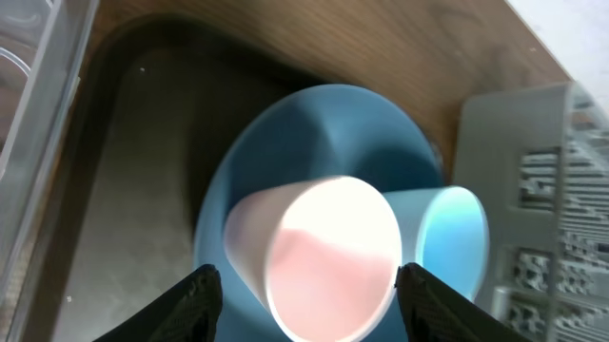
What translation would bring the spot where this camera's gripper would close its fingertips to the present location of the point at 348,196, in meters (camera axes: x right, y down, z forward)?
(0.021, -0.022, 0.053)

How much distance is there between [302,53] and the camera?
232 millimetres

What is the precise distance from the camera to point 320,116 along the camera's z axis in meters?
0.212

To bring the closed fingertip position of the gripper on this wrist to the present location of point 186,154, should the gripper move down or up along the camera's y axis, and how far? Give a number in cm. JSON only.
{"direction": "up", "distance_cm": 4.4}

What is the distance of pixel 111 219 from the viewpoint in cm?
16.0

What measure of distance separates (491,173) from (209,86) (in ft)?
0.938

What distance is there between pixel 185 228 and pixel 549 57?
618mm

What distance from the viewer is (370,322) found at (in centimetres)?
14.7

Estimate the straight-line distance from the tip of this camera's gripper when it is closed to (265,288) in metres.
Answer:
0.029

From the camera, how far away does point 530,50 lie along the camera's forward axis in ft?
1.529

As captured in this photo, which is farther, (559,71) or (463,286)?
(559,71)

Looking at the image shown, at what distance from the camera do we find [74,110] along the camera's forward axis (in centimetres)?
14.9

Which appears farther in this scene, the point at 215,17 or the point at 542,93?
the point at 542,93

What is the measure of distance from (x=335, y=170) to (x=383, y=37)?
0.140 m

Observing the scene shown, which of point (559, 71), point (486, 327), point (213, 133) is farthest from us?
point (559, 71)

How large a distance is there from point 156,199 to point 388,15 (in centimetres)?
25.6

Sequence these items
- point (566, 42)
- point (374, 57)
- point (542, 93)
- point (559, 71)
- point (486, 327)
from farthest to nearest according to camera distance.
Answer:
point (559, 71)
point (566, 42)
point (542, 93)
point (374, 57)
point (486, 327)

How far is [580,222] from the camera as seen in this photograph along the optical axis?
0.394 m

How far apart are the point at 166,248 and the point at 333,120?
5.37 inches

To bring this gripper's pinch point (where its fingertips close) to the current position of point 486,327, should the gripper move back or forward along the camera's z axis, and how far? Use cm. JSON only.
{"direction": "back", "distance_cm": 3.7}

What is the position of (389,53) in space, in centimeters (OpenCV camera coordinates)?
(7.8, -11.1, 28.9)

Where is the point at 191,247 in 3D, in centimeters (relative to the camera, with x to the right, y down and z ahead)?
(-6.9, 4.5, 18.4)

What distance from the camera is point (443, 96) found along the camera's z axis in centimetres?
33.8

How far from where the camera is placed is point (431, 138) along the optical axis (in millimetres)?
323

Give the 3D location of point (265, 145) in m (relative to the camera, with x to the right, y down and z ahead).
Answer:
(-0.026, -0.016, 0.194)

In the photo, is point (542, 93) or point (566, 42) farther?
point (566, 42)

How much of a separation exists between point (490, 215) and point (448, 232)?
4.71 inches
